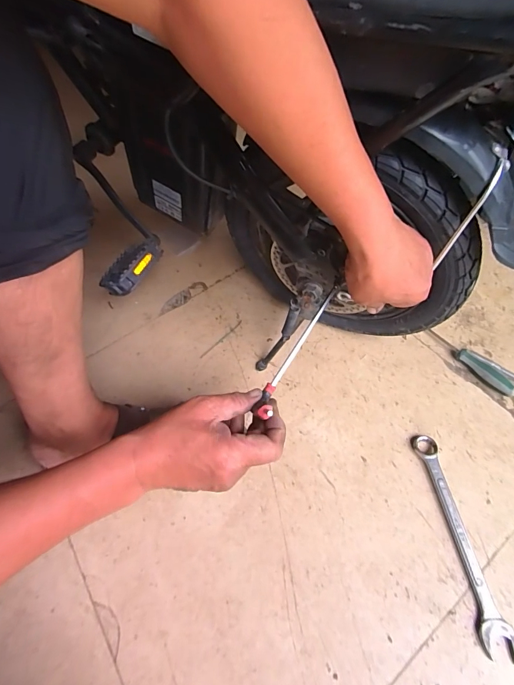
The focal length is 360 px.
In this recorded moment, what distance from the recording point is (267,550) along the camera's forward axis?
48.2 cm

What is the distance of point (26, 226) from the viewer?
27.0 cm

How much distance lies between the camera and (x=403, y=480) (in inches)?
20.04

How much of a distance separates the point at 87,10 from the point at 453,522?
697 mm

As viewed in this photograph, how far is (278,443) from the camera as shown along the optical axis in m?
0.349

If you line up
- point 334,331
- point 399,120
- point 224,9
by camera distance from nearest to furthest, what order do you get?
point 224,9
point 399,120
point 334,331

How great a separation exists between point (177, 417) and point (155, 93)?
13.57 inches

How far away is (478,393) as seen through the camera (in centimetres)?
56.6

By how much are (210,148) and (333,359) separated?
377 mm

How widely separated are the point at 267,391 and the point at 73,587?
355mm

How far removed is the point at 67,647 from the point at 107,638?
0.157ft

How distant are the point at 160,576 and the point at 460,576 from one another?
0.365 meters

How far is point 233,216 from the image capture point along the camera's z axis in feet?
1.774

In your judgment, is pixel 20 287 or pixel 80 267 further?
pixel 80 267

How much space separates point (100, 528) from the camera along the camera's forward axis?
508 mm

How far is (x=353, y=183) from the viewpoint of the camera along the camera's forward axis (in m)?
0.269

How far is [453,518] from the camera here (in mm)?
470

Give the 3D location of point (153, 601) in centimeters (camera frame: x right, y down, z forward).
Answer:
(-12.3, 30.7, 46.0)

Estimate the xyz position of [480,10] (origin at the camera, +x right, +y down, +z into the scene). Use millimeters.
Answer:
(134, -199, 201)

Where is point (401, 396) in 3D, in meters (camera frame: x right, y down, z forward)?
(0.228, 0.083, 0.573)

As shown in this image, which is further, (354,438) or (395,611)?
(354,438)

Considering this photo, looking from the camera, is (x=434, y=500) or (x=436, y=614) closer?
(x=436, y=614)

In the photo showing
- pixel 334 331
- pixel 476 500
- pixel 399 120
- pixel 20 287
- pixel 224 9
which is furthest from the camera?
pixel 334 331
